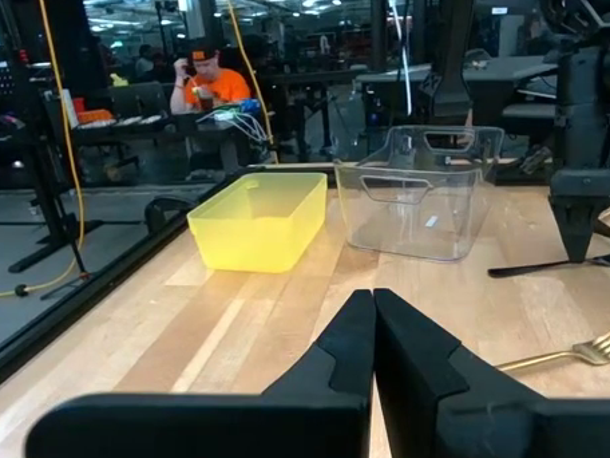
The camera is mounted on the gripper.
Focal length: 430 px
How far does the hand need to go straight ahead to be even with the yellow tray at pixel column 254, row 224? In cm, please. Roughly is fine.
34 centimeters
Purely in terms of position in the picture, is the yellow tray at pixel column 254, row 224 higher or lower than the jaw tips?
higher
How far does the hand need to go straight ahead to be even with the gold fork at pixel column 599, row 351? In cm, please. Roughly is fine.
18 centimeters
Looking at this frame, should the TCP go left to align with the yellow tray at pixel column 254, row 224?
yes
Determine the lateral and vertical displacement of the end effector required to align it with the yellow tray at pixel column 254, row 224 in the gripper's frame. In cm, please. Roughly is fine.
9 centimeters to the left; 10 centimeters down
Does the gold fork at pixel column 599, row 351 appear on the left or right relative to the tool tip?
right
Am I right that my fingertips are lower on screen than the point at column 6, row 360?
no
